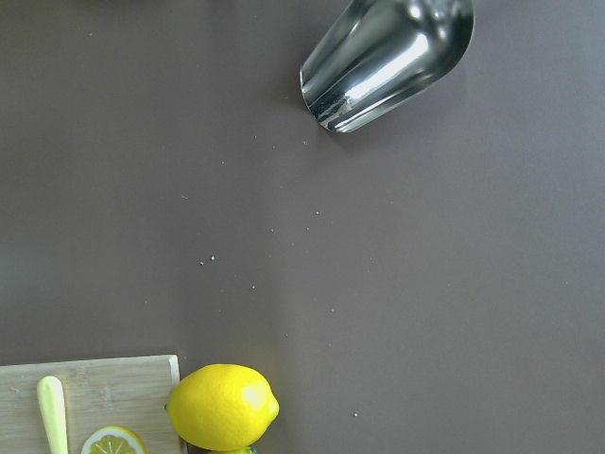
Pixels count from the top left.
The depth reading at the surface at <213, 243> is 395 millimetres.
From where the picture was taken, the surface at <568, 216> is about 369 millimetres away.
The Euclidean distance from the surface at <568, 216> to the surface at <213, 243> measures 308 millimetres.
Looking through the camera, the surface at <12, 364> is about 413 millimetres away.
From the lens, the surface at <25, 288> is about 411 millimetres away.
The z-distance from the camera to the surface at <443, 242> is 378 millimetres.
